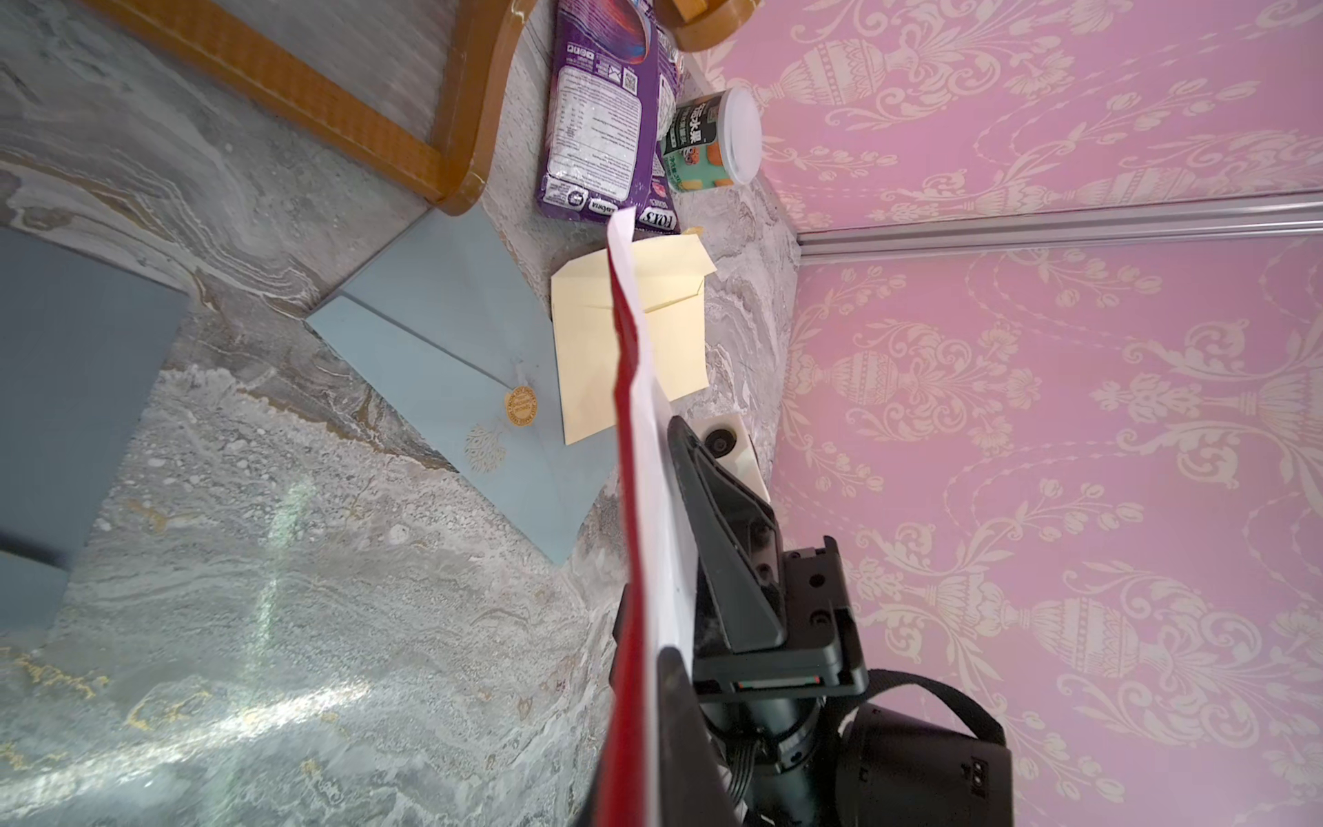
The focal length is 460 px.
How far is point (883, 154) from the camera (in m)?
0.561
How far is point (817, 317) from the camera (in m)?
0.785
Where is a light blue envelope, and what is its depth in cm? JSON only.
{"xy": [438, 322], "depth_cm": 25.0}
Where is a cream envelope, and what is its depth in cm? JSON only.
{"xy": [672, 265], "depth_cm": 40.9}
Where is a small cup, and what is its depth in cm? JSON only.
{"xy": [714, 136], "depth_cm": 36.7}
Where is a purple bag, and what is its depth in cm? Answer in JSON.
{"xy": [613, 70], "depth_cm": 30.0}
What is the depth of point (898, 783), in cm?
18.6
